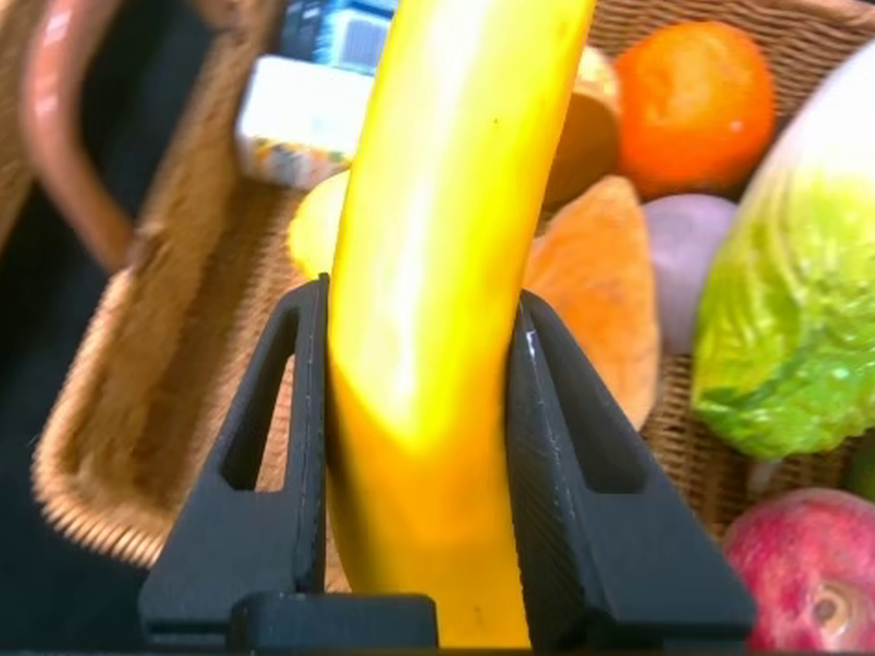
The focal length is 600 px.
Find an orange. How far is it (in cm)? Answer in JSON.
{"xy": [695, 104], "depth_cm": 23.4}
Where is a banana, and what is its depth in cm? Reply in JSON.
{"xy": [452, 233], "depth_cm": 9.9}
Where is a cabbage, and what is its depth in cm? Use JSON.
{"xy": [829, 308], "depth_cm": 17.6}
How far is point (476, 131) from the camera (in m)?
0.10
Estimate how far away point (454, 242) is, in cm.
9.9
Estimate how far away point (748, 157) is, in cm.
24.6
